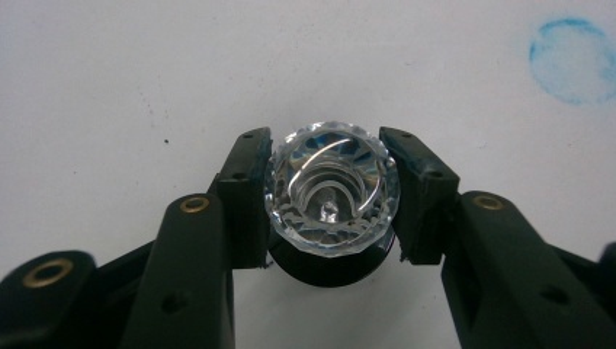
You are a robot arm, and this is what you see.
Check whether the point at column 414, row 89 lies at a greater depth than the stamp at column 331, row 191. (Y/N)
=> Y
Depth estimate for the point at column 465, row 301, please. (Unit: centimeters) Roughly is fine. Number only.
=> 7
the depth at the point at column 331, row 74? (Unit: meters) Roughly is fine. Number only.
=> 0.16
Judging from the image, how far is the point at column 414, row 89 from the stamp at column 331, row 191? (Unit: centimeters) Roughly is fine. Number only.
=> 9
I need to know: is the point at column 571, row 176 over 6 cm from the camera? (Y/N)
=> Y
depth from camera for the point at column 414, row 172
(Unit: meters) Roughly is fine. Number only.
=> 0.08
